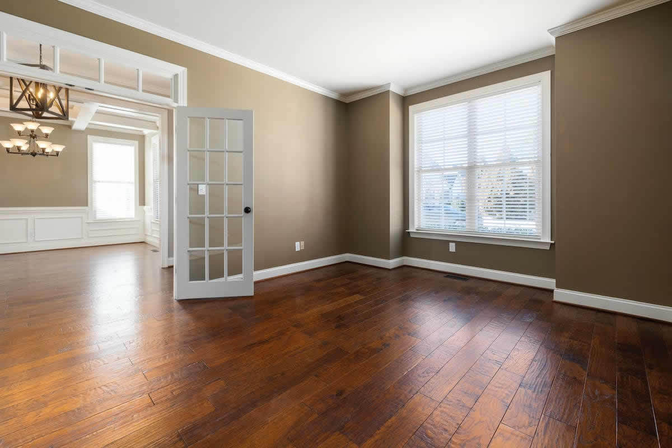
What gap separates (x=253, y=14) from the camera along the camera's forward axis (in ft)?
9.70

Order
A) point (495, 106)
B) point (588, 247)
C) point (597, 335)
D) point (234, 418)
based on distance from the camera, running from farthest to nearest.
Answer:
point (495, 106), point (588, 247), point (597, 335), point (234, 418)

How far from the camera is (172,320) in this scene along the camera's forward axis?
2736mm

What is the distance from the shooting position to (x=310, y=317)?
2.82m

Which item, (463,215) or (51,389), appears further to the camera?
(463,215)

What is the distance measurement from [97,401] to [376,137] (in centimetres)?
435

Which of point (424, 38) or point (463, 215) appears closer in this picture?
point (424, 38)

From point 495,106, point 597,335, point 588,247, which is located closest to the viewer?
point 597,335

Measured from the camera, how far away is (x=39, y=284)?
12.7 feet

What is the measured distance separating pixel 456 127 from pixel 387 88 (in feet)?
3.82

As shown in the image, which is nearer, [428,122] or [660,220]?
[660,220]

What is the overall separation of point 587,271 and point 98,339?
168 inches

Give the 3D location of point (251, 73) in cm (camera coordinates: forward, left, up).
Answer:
(400, 107, 189)

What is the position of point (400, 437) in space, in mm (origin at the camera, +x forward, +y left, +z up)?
(1373, -280, -925)

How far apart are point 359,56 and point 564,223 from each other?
9.52 feet

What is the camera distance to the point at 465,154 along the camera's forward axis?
168 inches

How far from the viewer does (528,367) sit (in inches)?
77.1

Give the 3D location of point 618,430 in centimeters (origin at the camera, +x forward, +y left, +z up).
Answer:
(141, -126, -92)

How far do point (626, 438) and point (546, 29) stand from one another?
3515mm

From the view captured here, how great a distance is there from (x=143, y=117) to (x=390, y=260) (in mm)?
5664

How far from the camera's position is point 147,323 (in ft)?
8.75

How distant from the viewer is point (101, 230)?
728 cm

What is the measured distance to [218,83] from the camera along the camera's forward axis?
12.1 feet
